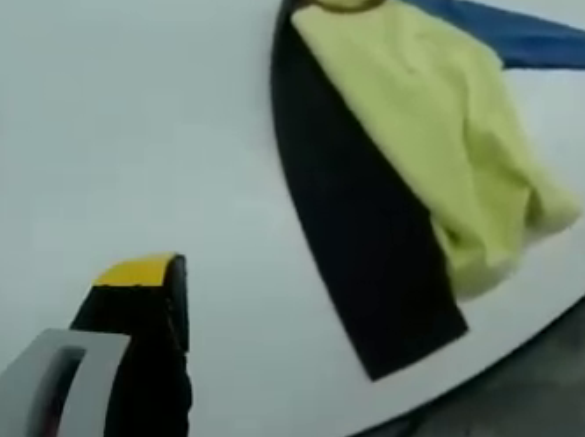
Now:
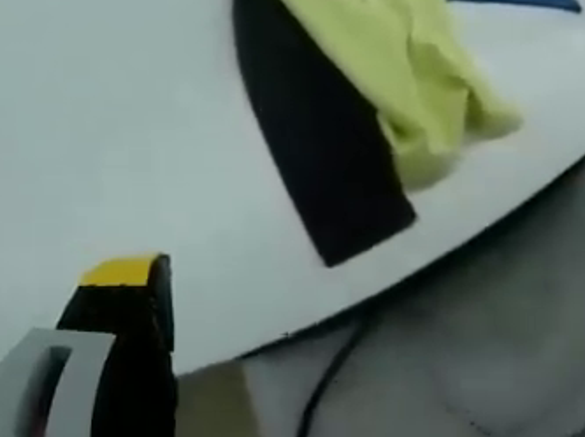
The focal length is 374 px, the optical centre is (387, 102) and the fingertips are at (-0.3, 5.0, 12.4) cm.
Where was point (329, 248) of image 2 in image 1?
[373, 359]
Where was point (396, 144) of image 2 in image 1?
[451, 254]
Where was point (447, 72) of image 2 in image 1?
[505, 163]
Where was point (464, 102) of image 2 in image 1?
[525, 204]
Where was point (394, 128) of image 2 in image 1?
[449, 235]
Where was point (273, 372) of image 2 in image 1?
out of view
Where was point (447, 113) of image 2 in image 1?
[504, 211]
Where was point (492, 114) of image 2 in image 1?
[551, 210]
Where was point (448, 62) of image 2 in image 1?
[508, 151]
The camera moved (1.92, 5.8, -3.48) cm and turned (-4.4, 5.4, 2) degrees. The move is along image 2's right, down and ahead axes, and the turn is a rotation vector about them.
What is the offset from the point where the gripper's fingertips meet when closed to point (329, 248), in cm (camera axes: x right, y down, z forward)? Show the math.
Match in image 1: (373, 359)
Lens distortion: too large to triangulate
Depth by eye ≈ 27.0 cm
Right of the camera ≈ -4.4 cm
Down from the camera ≈ 11.2 cm
From the fingertips = (right, down, depth) - fingertips = (-4.4, 11.2, 27.0) - (-0.3, 5.0, 12.4) = (-4.1, 6.2, 14.6) cm
Between the fingers? no
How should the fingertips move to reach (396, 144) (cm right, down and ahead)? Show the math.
Match in image 1: (451, 254)
Lens distortion: too large to triangulate
Depth by eye ≈ 31.7 cm
Right of the camera = (x - centre x) × depth / focal length = (396 - 387) × 31.7 / 374 = 0.8 cm
Down from the camera = (y - centre y) × depth / focal length = (144 - 102) × 31.7 / 374 = 3.6 cm
From the fingertips = (right, down, depth) - fingertips = (0.8, 3.6, 31.7) - (-0.3, 5.0, 12.4) = (1.1, -1.4, 19.3) cm
Between the fingers? no
